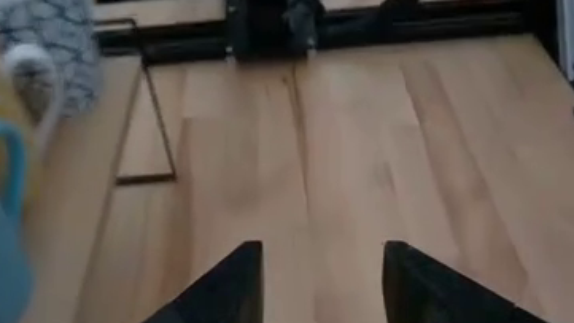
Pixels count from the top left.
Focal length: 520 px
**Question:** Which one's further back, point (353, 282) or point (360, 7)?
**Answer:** Point (360, 7)

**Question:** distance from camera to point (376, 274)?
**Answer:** ~457 mm

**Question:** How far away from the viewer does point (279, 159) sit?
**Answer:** ~566 mm

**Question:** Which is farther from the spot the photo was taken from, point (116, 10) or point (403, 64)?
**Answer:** Point (116, 10)

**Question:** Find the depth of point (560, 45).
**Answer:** ~659 mm

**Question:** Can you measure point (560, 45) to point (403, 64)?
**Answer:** ~199 mm

